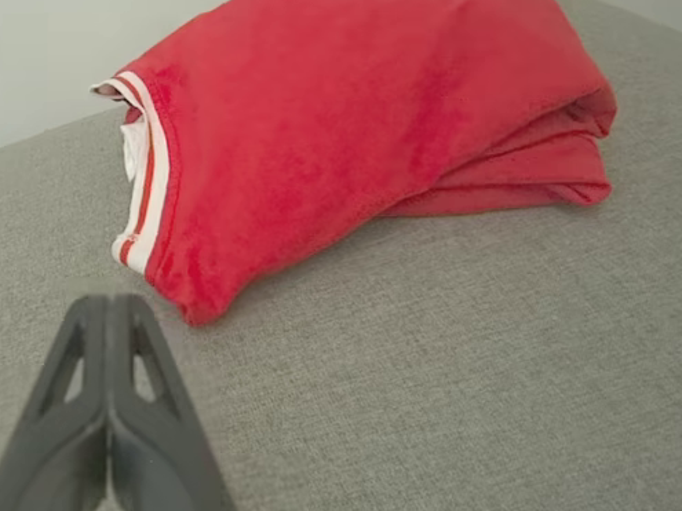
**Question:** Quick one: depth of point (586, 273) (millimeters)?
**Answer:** 287

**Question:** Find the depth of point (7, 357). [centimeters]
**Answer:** 25.9

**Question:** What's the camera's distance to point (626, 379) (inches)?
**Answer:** 9.9

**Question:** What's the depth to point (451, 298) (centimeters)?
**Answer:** 27.6

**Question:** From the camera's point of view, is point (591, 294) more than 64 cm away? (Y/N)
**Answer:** N

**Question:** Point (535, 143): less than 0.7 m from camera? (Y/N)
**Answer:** Y

